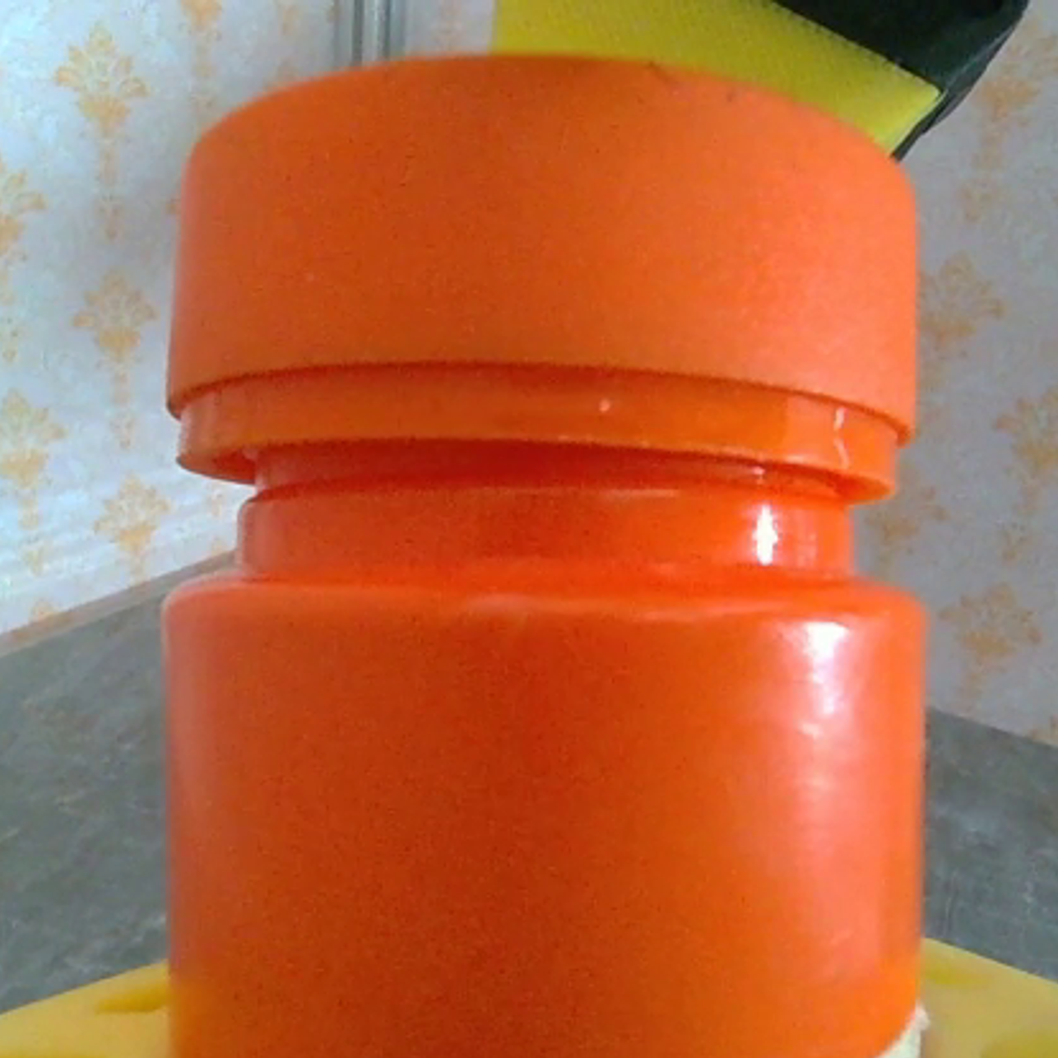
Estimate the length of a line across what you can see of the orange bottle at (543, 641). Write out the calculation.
Physical span: about 4.5 cm
Edges: (166, 641), (921, 641)
Span in the image = 921 - 166 = 755 px
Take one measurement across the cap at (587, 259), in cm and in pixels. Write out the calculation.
Physical span: about 4.4 cm
Edges: (179, 269), (913, 252)
Span in the image = sqrt((913 - 179)^2 + (269 - 252)^2) = 734 px
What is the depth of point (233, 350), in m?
0.054
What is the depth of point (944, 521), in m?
0.615
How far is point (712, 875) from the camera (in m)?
0.050
